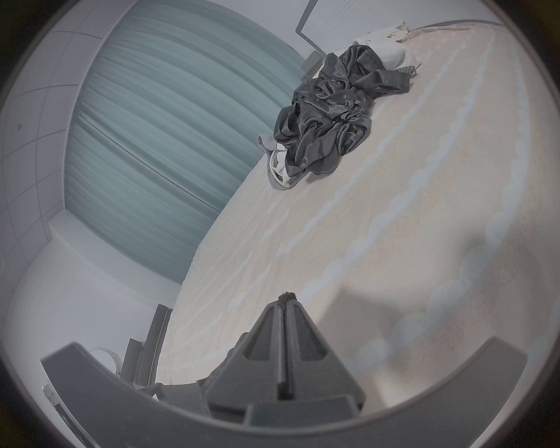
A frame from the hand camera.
[INFO] the spot at pixel <254, 284> camera distance: 23 cm
[INFO] point-to-point distance the spot at pixel <162, 231>–the spot at pixel <162, 260>: 56 cm
[INFO] estimated depth of the spot at pixel <222, 135>: 121 cm
[INFO] the spot at pixel <236, 188> vs the spot at pixel <294, 173> depth delta: 126 cm
[INFO] camera distance the spot at pixel <162, 231> minus the spot at pixel <415, 271>: 153 cm
[INFO] distance camera to the spot at pixel <162, 260>: 184 cm
[INFO] distance the spot at pixel <415, 271> to the spot at pixel <254, 284>: 21 cm
[INFO] distance from the spot at pixel <236, 188> to the spot at pixel <294, 173>: 138 cm
